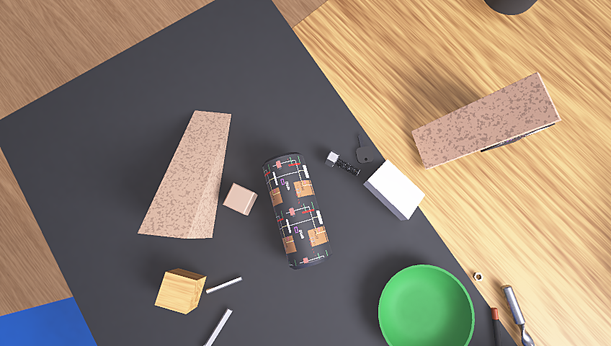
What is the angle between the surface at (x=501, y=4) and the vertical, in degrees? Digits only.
0
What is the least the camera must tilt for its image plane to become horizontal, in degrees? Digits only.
11
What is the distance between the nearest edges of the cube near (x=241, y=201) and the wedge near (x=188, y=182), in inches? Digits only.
0.6
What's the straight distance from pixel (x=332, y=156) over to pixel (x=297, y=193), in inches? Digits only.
3.0
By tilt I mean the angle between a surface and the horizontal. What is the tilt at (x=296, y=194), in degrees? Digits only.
11
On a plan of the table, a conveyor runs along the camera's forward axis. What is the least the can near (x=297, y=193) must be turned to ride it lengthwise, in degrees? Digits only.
16
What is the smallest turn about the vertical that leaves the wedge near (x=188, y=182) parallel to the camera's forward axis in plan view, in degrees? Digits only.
7
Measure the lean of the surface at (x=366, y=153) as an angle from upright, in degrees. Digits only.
90
